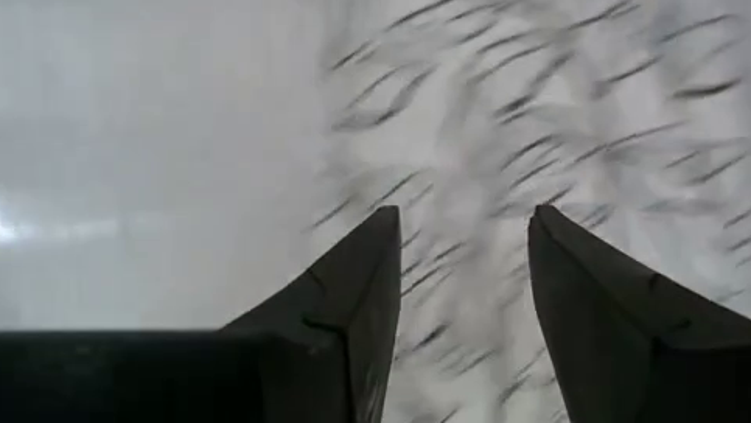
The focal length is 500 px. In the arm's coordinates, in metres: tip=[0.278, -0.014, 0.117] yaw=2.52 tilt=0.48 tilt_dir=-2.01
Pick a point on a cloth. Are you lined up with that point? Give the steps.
Cloth: at (538, 81)
Where the gripper would land: (462, 216)
Error right in the picture ~ 0.031 m
Error up in the picture ~ 0.056 m
Picture right, in the arm's axes = (cos(yaw), sin(yaw)) = (cos(2.52), sin(2.52)) = (-0.813, 0.582)
Picture up, in the arm's axes = (-sin(yaw), cos(yaw)) = (-0.582, -0.813)
Move = error right * picture right + error up * picture up = 0.031 * (-0.813, 0.582) + 0.056 * (-0.582, -0.813) = (-0.058, -0.027) m
Target = tip + move = (0.278, -0.014) + (-0.058, -0.027) = (0.220, -0.041) m
Length of the move = sqrt((-0.058)**2 + (-0.027)**2) = 0.064 m
Lined up (within 0.02 m)? 0.064 >= 0.02, so no
